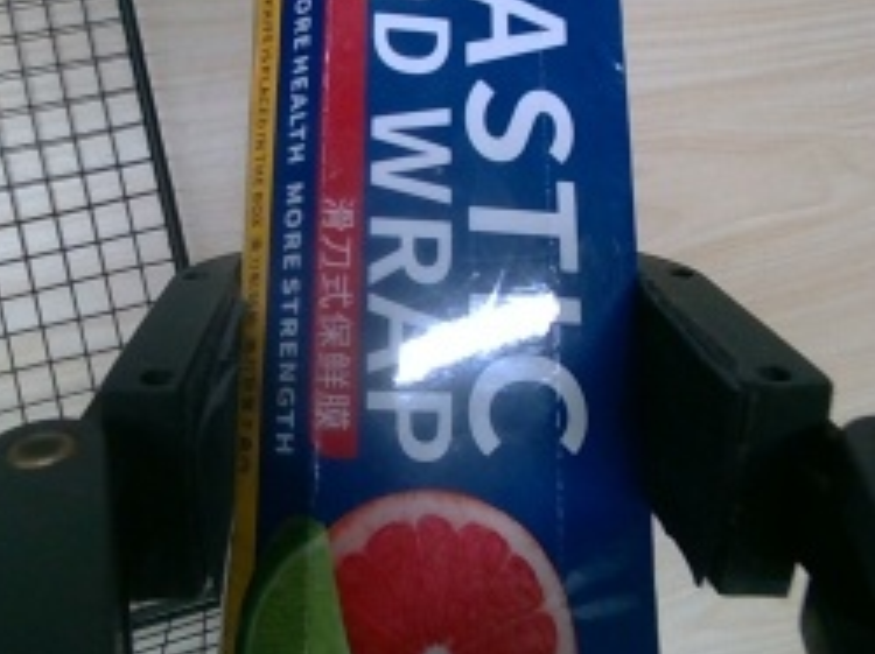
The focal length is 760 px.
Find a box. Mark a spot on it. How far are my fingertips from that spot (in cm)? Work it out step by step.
Where the fingertips would meet: at (422, 313), depth ≈ 11.4 cm
Box: at (442, 561), depth ≈ 7.9 cm
Forward = object depth - fingertip depth = 7.9 - 11.4 = -3.5 cm
Right of the fingertips ≈ -0.1 cm
Down from the fingertips ≈ 2.4 cm
Straight-line distance = √(forward² + right² + down²) = √((-3.5)² + (-0.1)² + 2.4²) = 4.2 cm
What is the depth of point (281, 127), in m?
0.090
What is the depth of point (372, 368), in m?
0.083
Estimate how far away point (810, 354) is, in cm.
32.4
